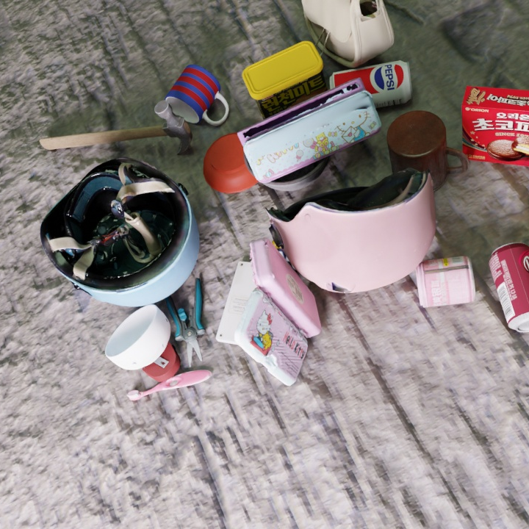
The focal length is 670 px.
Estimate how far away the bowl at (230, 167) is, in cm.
116.7
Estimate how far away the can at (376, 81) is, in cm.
113.9
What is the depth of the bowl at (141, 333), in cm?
102.9
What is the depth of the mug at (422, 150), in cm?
103.3
